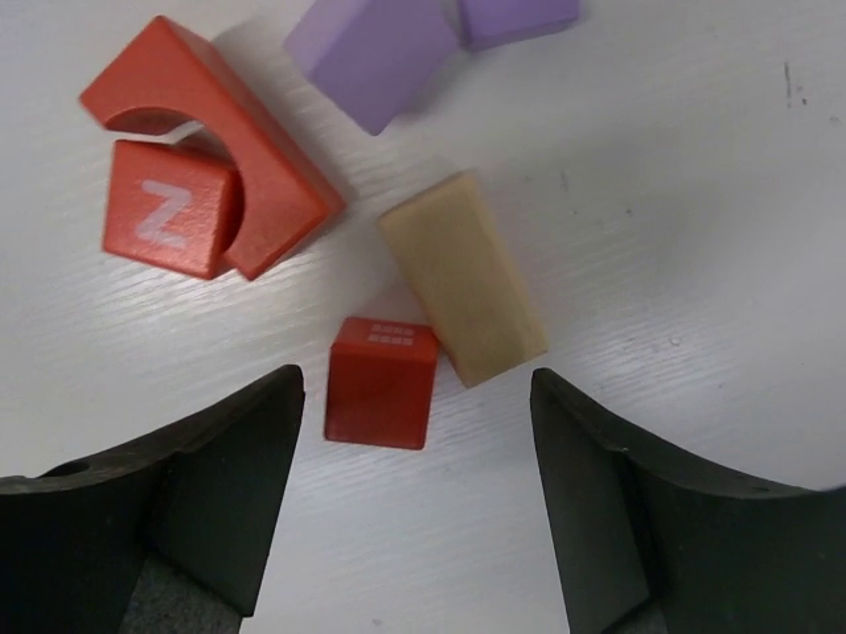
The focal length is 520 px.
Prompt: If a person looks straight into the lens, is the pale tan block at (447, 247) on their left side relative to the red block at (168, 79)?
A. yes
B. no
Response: A

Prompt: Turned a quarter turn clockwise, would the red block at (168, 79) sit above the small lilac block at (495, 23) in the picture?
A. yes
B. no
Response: A

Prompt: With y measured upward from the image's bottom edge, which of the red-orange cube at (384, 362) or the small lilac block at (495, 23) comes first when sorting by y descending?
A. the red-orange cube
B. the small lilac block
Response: B

